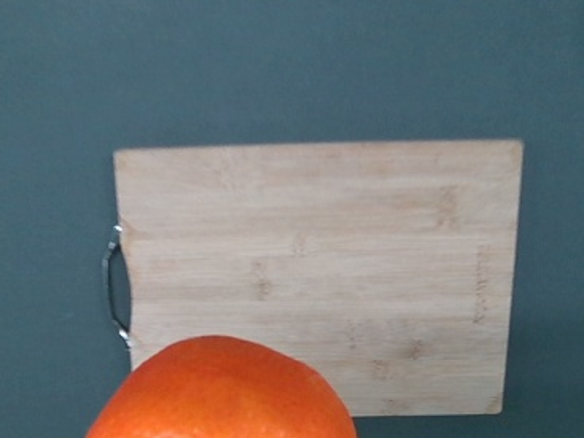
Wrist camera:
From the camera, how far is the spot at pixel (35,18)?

Approx. 502 mm

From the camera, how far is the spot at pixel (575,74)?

Approx. 520 mm

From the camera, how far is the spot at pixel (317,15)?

Approx. 508 mm

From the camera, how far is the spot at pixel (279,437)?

Approx. 126 mm

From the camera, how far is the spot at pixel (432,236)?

Approx. 522 mm

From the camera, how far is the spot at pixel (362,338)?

Approx. 534 mm

